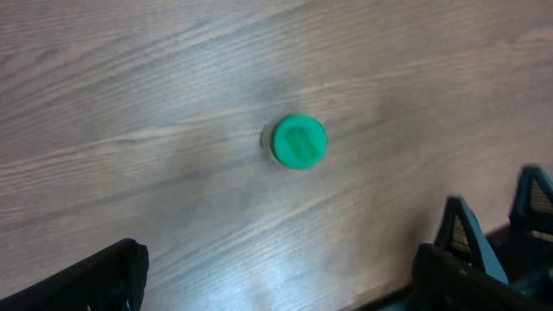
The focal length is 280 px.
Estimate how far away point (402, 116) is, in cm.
45.5
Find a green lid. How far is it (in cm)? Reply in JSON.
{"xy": [298, 143], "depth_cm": 33.1}
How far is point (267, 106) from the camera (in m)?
0.402
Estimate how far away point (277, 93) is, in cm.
40.4
